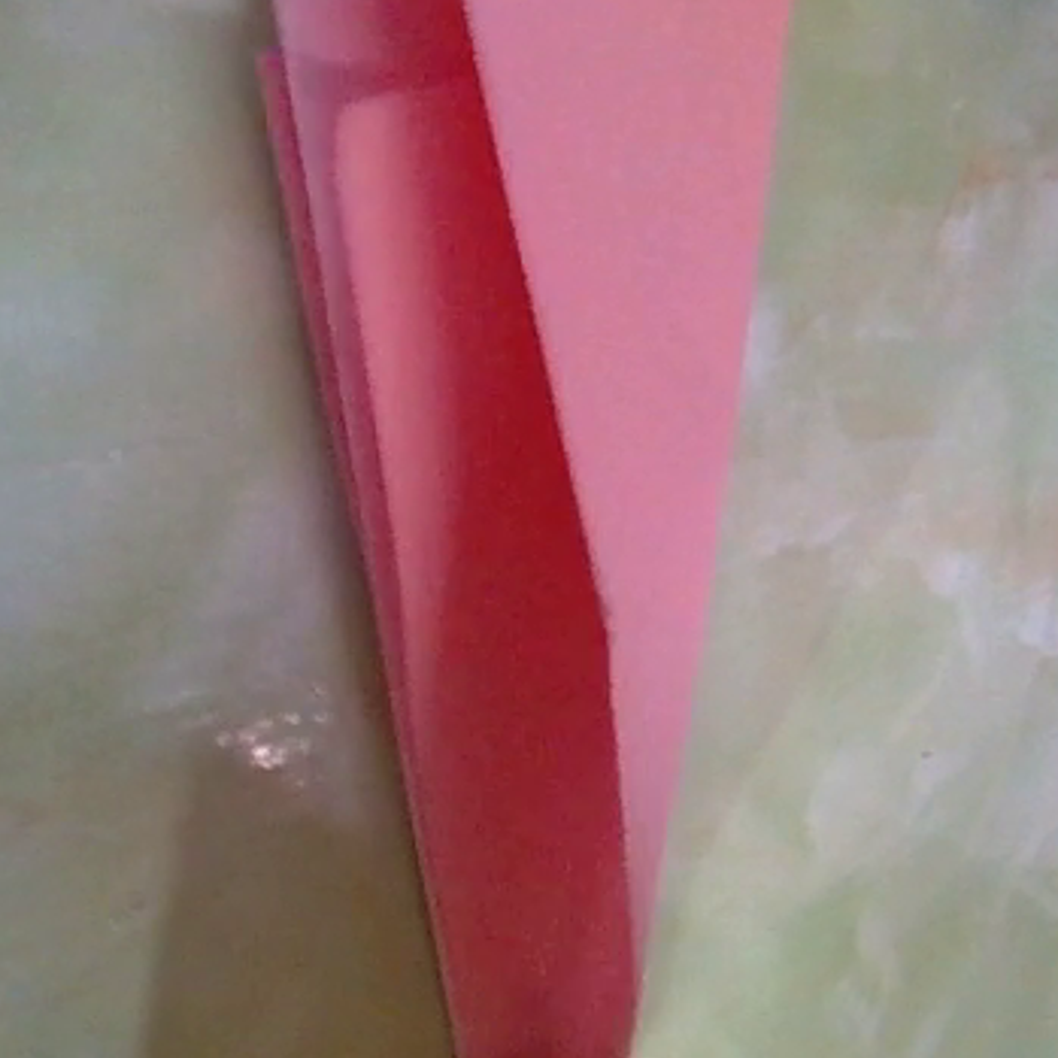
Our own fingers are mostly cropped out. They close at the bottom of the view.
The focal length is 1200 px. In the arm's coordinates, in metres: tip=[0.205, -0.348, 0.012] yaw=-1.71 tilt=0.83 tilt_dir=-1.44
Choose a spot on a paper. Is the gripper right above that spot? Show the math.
Paper: pixel (525, 137)
Spot straight below the gripper: (583, 1047)
Offset right in the image ≈ -0.008 m
Offset up in the image ≈ 0.066 m
Image right, in the arm's axes = (cos(yaw), sin(yaw)) = (cos(-1.71), sin(-1.71)) = (-0.139, -0.990)
Image up, in the arm's axes = (-sin(yaw), cos(yaw)) = (0.990, -0.139)
Move = offset right × image right + offset up × image up = -0.008 × (-0.139, -0.990) + 0.066 × (0.990, -0.139) = (0.066, -0.001) m
Goal = tip + move = (0.205, -0.348) + (0.066, -0.001) = (0.271, -0.349) m
Length of the move = √(0.066² + (-0.001)²) = 0.066 m
Lined up (within 0.02 m)? 0.066 ≥ 0.02, so no
